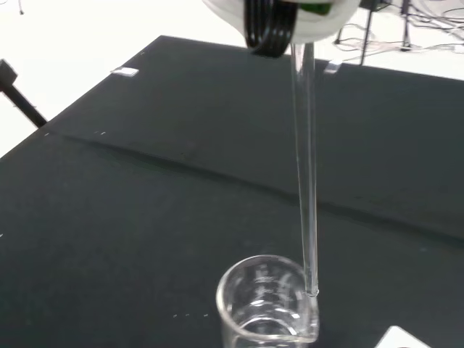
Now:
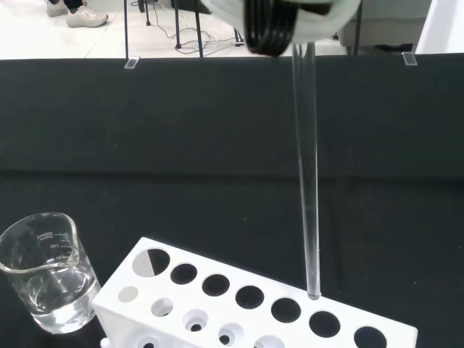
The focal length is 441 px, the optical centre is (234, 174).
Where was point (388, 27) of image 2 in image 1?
out of view
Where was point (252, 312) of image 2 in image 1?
out of view
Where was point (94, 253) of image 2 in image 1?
hidden
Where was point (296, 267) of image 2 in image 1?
out of view
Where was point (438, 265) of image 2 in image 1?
out of view
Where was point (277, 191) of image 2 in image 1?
out of view
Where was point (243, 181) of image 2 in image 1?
out of view
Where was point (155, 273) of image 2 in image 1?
out of view
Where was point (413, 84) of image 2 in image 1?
out of view
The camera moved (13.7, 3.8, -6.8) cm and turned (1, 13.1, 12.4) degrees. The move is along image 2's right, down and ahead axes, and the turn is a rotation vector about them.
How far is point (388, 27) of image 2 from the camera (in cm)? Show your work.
Match in image 1: out of view, so can't triangulate
Depth by eye ≈ 211.4 cm
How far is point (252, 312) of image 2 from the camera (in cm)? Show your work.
Match in image 1: out of view, so can't triangulate
Depth by eye ≈ 32.6 cm
